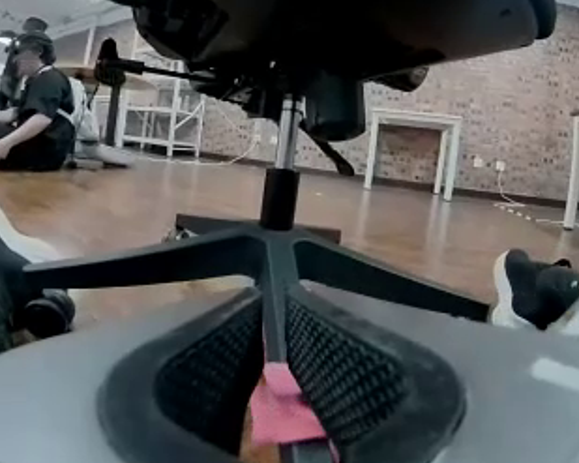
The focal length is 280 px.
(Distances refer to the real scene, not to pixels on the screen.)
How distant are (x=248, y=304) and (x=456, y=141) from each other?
2.712 meters

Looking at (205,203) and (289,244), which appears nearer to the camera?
(289,244)

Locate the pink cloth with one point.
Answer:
(285, 403)

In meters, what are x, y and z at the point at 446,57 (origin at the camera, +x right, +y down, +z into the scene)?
(0.193, -0.195, 0.271)

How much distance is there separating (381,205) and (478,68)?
217.4 cm

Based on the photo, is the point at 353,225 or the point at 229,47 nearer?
the point at 229,47

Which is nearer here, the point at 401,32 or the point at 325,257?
the point at 401,32

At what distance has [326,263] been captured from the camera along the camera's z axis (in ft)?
1.293

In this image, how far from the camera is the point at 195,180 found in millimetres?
1724

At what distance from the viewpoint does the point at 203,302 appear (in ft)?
0.327

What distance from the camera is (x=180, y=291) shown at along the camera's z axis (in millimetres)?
500

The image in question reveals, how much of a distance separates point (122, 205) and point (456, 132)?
256.7 cm

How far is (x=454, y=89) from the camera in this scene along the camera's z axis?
2.524m

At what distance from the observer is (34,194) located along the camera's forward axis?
0.816 m

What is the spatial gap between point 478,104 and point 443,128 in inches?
23.50

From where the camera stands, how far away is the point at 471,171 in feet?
8.743

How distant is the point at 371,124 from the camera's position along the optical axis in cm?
255.8

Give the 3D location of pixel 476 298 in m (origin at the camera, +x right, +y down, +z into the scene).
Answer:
(0.275, 0.111, 0.393)
